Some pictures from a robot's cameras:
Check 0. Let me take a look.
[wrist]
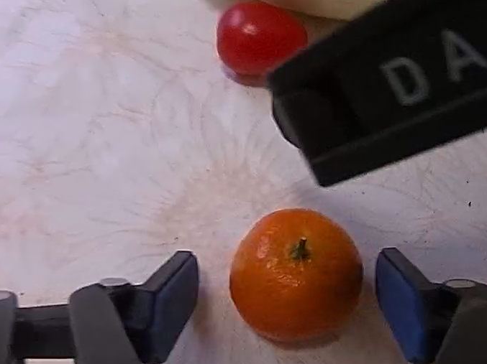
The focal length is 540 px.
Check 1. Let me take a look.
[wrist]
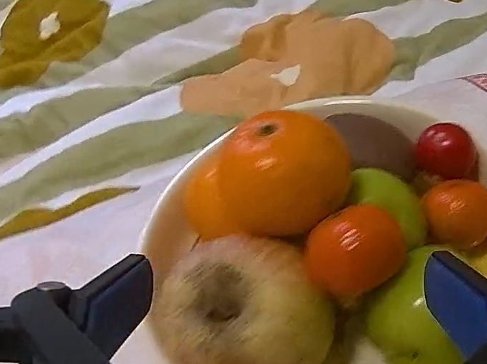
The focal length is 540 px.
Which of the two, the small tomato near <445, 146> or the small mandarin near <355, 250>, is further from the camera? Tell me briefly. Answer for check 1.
The farther one is the small tomato.
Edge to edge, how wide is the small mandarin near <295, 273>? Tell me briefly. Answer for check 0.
Approximately 3.8 centimeters.
